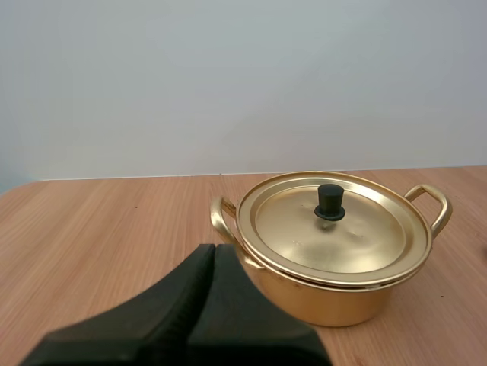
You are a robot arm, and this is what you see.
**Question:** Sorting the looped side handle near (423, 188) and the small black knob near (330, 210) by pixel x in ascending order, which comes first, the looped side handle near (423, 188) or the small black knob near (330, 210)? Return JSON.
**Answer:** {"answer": "the small black knob"}

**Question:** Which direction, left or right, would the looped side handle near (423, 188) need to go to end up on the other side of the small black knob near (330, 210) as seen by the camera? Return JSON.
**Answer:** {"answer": "left"}

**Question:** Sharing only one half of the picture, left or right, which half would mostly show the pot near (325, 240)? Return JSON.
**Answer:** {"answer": "right"}

